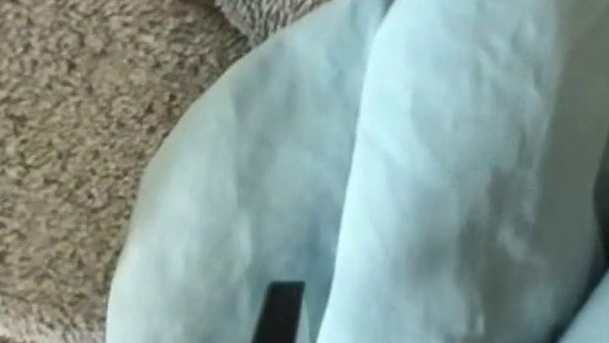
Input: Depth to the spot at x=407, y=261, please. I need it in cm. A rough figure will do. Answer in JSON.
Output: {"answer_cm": 18}
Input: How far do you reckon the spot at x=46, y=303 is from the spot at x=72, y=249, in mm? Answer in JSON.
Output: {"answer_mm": 15}
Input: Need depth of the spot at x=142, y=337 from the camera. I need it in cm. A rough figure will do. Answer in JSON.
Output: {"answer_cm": 20}
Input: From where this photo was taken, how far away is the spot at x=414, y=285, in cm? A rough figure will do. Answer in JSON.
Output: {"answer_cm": 18}
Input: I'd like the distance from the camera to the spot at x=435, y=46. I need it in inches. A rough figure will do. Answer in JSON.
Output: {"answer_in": 7}
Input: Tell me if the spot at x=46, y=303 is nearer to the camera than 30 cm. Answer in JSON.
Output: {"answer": true}
